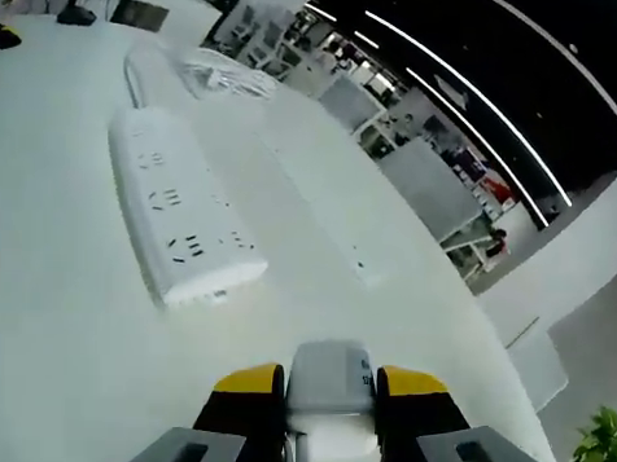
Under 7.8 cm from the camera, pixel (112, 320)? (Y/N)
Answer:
N.
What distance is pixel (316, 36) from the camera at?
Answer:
411.0 cm.
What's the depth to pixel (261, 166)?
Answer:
37.1 cm.
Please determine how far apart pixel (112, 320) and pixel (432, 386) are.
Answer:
17.5 cm.
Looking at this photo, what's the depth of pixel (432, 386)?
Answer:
7.8 cm.
